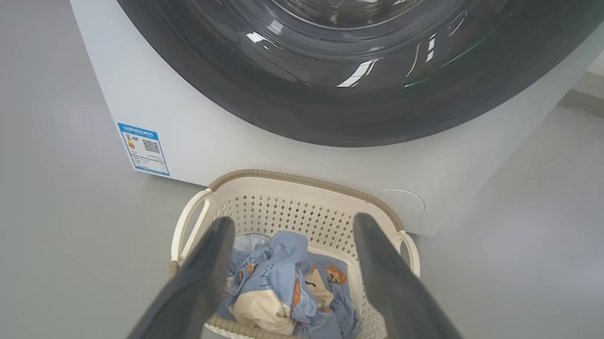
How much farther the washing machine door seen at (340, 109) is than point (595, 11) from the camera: 116 millimetres.
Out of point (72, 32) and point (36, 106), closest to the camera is point (36, 106).
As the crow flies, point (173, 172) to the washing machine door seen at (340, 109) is 328 millimetres.
